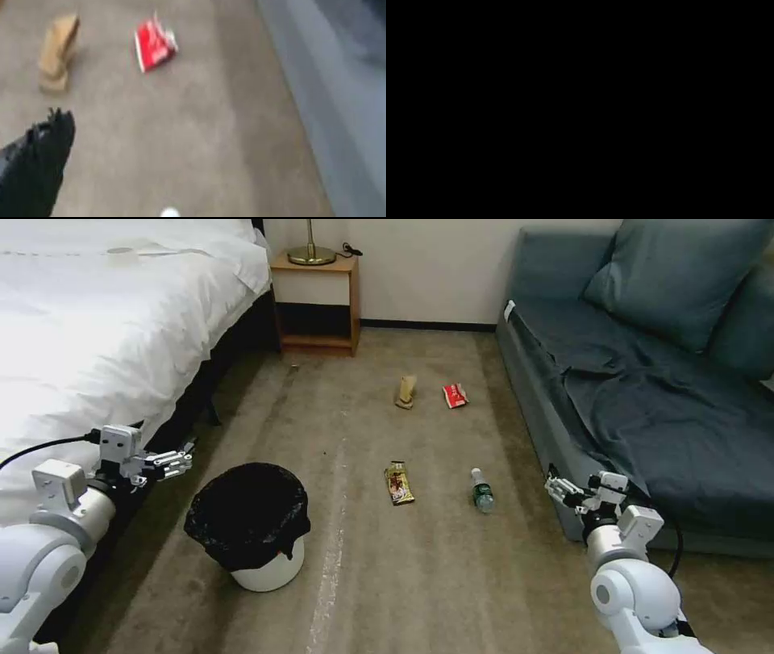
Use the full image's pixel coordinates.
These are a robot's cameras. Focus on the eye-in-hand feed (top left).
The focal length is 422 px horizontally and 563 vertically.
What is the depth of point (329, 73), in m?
0.523
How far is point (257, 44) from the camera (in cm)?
106.7
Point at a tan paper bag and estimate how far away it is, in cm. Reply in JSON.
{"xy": [59, 50], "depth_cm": 99.4}
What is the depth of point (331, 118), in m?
0.597
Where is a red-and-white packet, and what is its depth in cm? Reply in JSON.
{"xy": [155, 43], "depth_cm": 105.9}
